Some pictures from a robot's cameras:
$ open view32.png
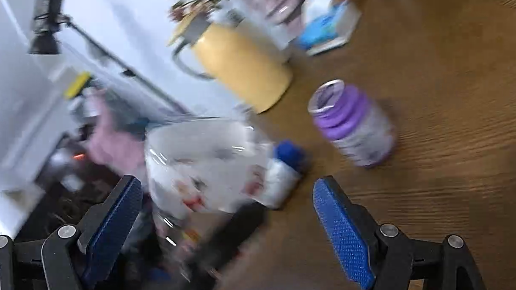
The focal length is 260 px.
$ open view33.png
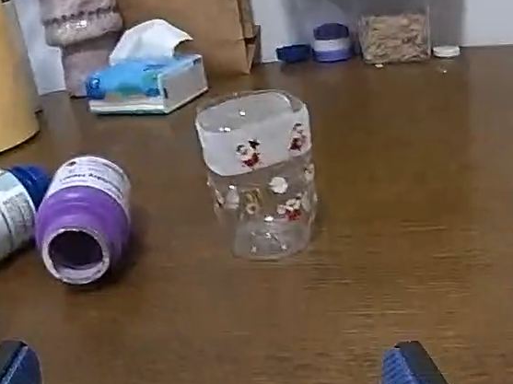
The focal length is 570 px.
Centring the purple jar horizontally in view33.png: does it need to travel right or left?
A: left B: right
B

